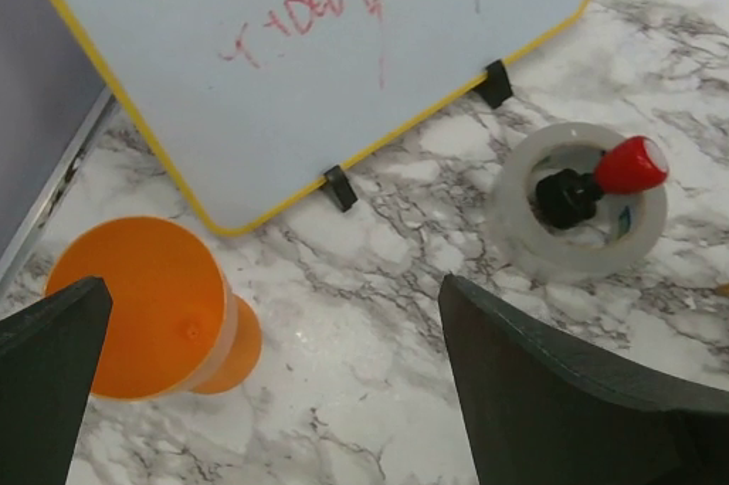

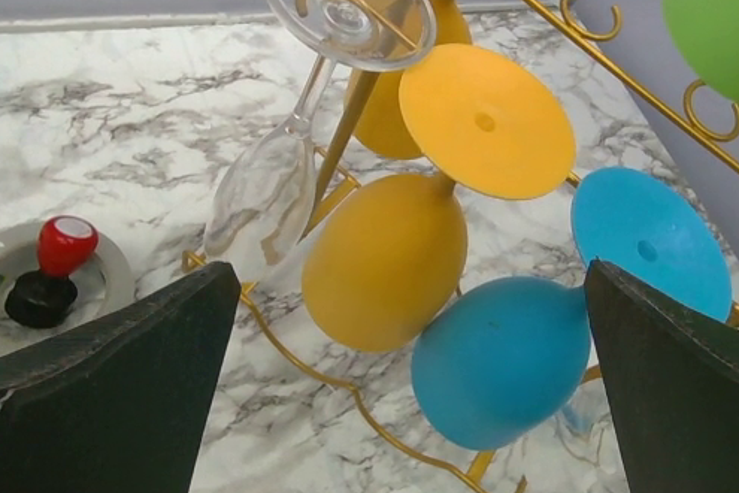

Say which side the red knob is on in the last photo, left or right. Left.
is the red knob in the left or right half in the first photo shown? Right.
